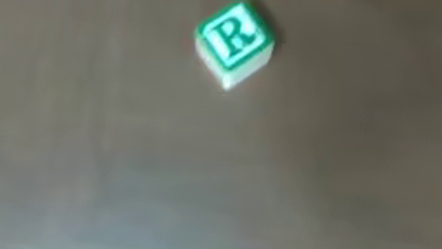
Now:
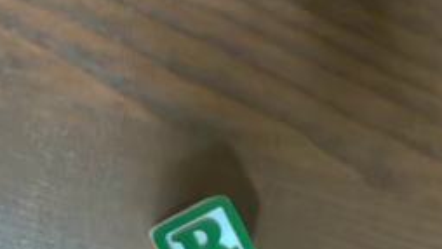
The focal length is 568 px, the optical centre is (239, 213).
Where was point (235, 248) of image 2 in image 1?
[253, 34]
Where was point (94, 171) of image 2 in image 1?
[154, 12]
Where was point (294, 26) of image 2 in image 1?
out of view
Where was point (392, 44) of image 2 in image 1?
out of view
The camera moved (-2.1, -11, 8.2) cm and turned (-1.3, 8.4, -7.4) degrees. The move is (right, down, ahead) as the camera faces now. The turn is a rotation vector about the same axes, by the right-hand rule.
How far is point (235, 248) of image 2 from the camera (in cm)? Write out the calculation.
Match in image 1: (253, 34)
Lens distortion: small
With the camera's turn undone = (253, 34) rotated by (1.3, -8.4, 7.4) degrees = (194, 17)
Disparity in y = 17 - 248 = -231 px
Pixels from centre = 17 - 213 = -196 px
Depth = (focal length × move down - pixels from centre × move ahead) / disparity = (568 × (-11) - (-196) × 8.2) / (-231) = (-6248 - (-1607.2)) / (-231) = -4640.8 / (-231) = 20.1 cm
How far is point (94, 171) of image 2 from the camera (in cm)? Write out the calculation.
Match in image 1: (154, 12)
Lens distortion: small
With the camera's turn undone = (154, 12) rotated by (1.3, -8.4, 7.4) degrees = (94, -24)
Disparity in y = -24 - 171 = -195 px
Pixels from centre = -24 - 213 = -237 px
Depth = (focal length × move down - pixels from centre × move ahead) / disparity = (568 × (-11) - (-237) × 8.2) / (-195) = (-6248 - (-1943.4)) / (-195) = -4304.6 / (-195) = 22.1 cm
